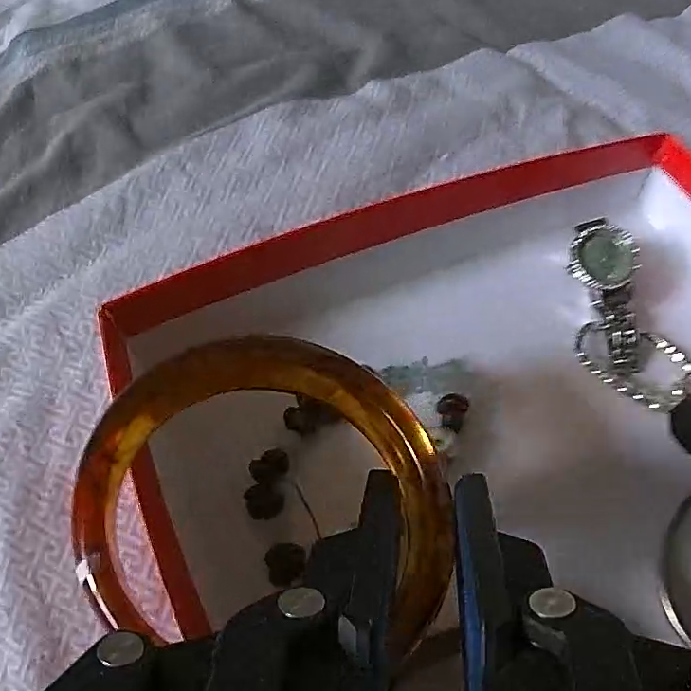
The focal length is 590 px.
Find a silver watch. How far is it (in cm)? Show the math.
Location: (604, 252)
Edge pixels: (603, 218), (606, 343)
Span in the image = √((606 - 603)² + (343 - 218)²) = 125 px
Actual span ≈ 4.2 cm
Depth = focal length × actual span / span in the image = 590 × 4.2 / 125 = 19.8 cm
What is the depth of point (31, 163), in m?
0.224
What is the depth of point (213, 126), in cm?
23.6
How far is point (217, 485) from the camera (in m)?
0.146
